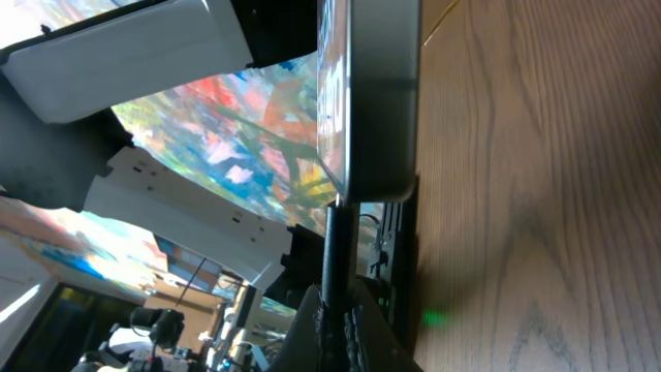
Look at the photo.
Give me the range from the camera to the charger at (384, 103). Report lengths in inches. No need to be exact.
2 in
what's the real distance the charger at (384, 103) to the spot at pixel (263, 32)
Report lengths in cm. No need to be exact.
20 cm
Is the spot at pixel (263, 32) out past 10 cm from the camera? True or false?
true
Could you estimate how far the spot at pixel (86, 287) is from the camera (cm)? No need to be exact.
412 cm
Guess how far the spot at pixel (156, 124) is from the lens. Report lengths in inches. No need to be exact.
48 in
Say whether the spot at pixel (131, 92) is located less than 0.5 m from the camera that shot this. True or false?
true
